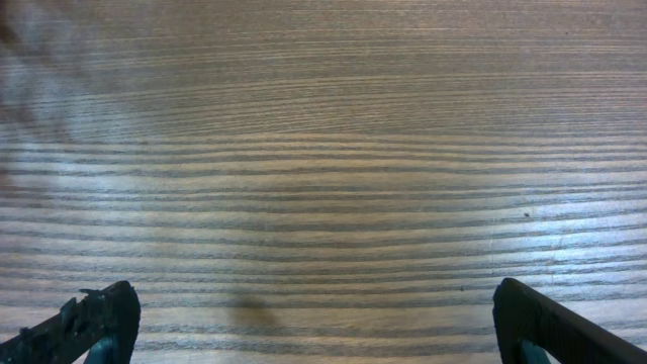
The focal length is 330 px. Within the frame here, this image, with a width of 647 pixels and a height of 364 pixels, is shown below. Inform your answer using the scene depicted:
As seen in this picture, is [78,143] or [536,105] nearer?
[78,143]

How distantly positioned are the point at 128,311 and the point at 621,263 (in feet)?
0.790

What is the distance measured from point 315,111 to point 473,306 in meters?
0.136

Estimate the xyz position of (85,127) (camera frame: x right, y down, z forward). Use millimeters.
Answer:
(-128, -29, 174)

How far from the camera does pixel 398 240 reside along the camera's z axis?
175 millimetres

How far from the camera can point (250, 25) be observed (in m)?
0.201

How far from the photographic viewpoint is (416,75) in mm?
203

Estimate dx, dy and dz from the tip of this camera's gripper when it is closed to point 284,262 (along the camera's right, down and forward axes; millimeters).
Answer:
(-20, 7, 71)

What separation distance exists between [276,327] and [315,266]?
0.113ft

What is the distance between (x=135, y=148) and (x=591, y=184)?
26.3 centimetres

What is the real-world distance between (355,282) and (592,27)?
0.243m

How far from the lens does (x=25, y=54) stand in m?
0.181

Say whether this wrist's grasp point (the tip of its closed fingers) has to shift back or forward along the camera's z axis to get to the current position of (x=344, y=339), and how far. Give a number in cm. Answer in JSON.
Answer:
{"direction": "forward", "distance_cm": 6.5}

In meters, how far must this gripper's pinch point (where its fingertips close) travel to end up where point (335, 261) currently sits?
0.074

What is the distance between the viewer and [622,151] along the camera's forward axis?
0.668 ft

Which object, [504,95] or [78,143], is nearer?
[78,143]

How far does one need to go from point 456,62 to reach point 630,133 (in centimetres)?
12.0

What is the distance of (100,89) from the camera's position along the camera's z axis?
0.180 m

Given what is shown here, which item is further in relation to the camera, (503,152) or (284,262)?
(503,152)

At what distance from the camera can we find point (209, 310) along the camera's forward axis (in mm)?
157

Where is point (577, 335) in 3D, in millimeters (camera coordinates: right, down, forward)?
(50, 30, 64)

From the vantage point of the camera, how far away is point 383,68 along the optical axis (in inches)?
7.96

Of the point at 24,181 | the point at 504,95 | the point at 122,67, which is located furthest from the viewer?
the point at 504,95

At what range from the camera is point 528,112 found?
0.670 feet

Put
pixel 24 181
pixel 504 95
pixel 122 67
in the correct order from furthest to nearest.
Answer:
pixel 504 95 → pixel 122 67 → pixel 24 181

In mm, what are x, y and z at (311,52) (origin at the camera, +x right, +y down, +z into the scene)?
(-8, -80, 200)

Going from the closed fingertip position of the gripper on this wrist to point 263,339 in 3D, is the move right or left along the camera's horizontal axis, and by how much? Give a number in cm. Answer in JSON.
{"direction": "left", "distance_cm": 2.9}
